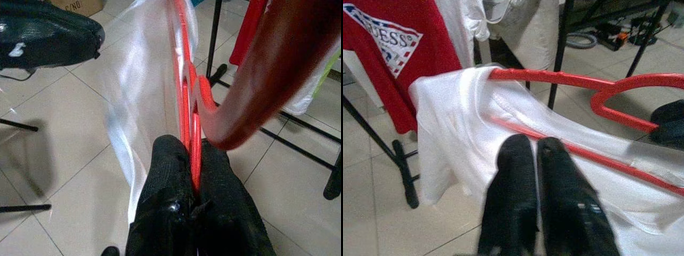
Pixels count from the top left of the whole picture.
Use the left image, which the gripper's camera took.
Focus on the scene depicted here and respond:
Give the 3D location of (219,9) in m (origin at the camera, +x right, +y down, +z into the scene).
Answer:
(0.158, -0.380, 0.698)

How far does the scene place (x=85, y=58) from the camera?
0.105 m

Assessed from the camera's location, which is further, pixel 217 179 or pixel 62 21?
pixel 62 21

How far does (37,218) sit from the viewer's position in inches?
32.20

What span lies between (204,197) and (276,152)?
0.939 m

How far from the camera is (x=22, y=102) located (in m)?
1.119

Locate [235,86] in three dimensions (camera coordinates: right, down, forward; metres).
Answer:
(0.020, -0.012, 0.067)

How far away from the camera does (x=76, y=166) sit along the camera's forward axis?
905 millimetres

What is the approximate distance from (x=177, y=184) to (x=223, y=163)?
0.019 metres

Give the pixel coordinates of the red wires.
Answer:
(188, 122)

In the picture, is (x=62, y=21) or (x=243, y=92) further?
(x=62, y=21)

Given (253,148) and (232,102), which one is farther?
(253,148)

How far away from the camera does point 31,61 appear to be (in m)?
0.093

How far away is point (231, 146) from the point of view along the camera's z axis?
67 mm

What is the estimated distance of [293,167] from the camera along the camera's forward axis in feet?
2.807

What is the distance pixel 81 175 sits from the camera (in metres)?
0.882

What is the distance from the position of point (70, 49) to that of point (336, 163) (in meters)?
1.024

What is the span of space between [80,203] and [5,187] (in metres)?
0.361
